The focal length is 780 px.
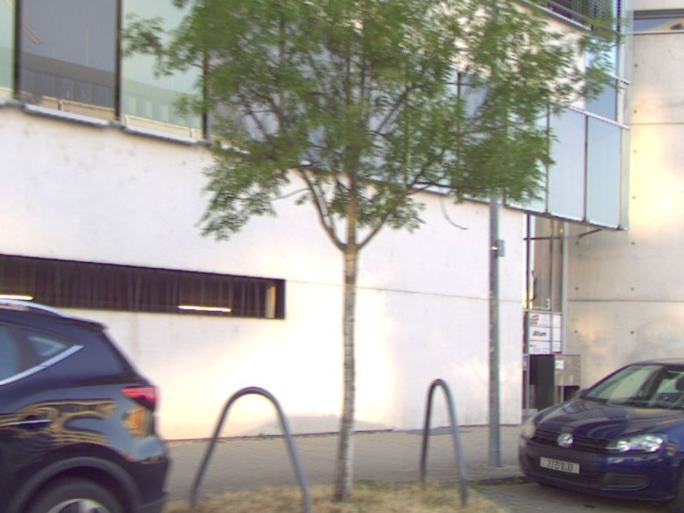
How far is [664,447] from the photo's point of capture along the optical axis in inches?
304

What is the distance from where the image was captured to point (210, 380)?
1089cm

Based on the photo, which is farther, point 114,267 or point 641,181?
point 641,181

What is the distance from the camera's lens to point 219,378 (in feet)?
36.2

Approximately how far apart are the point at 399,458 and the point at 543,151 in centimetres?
393

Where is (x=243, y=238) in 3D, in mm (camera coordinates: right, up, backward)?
(-1466, 256, -11520)

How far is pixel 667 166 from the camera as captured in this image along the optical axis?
798 inches

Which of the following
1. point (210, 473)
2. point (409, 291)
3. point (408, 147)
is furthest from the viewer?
point (409, 291)

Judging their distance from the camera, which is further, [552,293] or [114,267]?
[552,293]

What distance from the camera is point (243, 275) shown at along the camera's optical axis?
1247cm

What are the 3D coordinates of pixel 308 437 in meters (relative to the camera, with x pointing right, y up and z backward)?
(-0.47, -2.43, -10.78)

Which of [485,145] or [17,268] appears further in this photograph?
[17,268]

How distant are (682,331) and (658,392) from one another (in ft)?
34.8

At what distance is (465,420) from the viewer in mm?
14284

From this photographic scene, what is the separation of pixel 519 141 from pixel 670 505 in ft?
13.0

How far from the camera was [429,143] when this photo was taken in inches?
237

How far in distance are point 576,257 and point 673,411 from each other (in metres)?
12.2

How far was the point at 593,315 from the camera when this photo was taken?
1976 centimetres

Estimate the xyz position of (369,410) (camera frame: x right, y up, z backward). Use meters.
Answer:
(0.45, -2.49, -13.14)

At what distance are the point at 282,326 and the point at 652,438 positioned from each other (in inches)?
222

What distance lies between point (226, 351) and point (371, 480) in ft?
13.6

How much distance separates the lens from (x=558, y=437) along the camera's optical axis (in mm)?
8065

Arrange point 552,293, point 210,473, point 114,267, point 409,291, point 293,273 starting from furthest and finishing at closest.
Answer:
1. point 552,293
2. point 409,291
3. point 293,273
4. point 114,267
5. point 210,473
